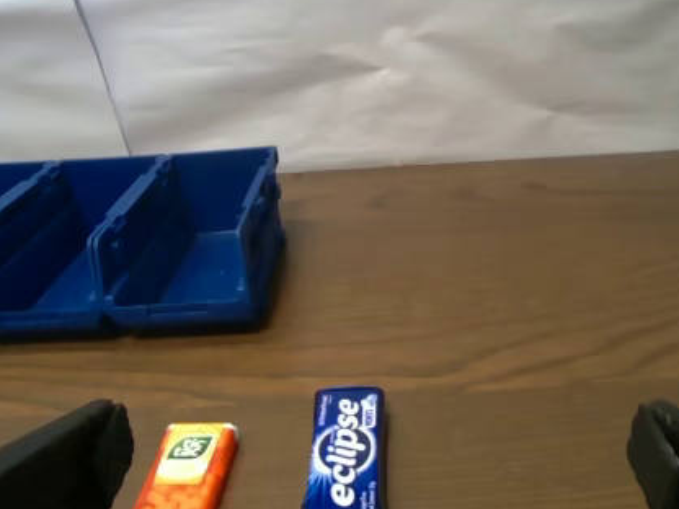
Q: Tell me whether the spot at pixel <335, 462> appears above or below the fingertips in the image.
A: below
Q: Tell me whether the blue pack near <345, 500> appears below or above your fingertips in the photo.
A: below
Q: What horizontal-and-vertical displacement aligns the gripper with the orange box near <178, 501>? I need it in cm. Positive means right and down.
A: (-10.1, +15.6)
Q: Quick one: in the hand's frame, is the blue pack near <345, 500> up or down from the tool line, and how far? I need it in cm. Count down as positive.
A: +14.7
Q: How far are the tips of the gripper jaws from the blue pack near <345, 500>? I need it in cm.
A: 17.0
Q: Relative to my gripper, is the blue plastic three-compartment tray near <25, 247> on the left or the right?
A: left
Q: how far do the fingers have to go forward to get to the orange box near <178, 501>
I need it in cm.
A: 8.7
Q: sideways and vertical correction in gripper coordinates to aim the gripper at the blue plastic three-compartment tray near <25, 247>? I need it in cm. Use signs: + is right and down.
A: (-28.8, +13.0)
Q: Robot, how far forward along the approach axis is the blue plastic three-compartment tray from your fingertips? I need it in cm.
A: 28.2
